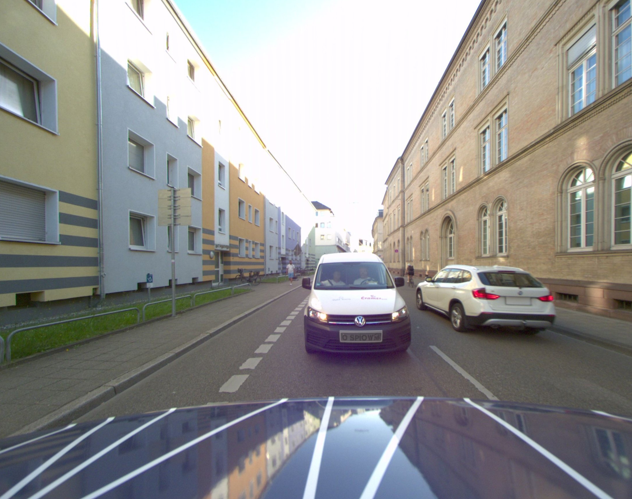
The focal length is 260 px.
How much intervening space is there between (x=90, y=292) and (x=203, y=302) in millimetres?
3208

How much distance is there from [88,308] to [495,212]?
52.7ft

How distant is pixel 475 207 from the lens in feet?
45.5

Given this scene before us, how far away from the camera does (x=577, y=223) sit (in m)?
8.06

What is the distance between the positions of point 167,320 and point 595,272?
11.9 meters

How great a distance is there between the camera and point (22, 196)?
6.71 metres

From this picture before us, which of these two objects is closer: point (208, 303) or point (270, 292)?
point (208, 303)

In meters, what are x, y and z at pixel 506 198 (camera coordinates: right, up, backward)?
(8.32, 2.21, -11.09)

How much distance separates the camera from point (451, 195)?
1751 cm

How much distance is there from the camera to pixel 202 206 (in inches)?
557

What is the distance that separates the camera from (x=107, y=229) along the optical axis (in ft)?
28.3

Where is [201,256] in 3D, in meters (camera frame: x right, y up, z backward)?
(-5.75, -0.39, -13.72)

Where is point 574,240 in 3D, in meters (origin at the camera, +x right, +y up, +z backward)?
(8.38, 0.29, -8.03)

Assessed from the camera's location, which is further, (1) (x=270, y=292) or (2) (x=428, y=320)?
(1) (x=270, y=292)

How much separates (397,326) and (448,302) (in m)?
2.72

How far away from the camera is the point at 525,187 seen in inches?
390

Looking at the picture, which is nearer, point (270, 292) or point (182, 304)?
point (182, 304)

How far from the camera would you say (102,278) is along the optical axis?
8.39 metres

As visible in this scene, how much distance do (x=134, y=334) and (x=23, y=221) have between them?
12.6 feet

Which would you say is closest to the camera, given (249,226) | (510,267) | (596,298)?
(596,298)

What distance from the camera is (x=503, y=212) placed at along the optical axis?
11.9 meters

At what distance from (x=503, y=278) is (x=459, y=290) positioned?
3.86 feet

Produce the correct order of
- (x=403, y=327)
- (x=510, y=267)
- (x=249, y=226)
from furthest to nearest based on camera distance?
(x=249, y=226), (x=510, y=267), (x=403, y=327)
